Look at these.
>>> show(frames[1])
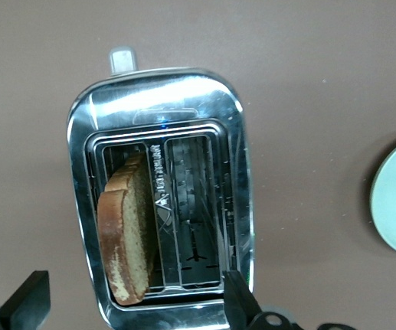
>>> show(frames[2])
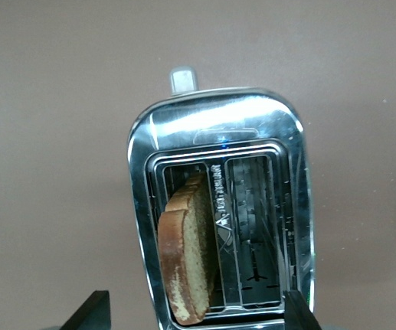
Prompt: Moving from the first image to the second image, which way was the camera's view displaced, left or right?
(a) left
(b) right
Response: a

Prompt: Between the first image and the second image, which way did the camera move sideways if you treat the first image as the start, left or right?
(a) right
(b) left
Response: b

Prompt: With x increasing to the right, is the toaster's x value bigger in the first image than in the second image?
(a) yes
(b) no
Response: b

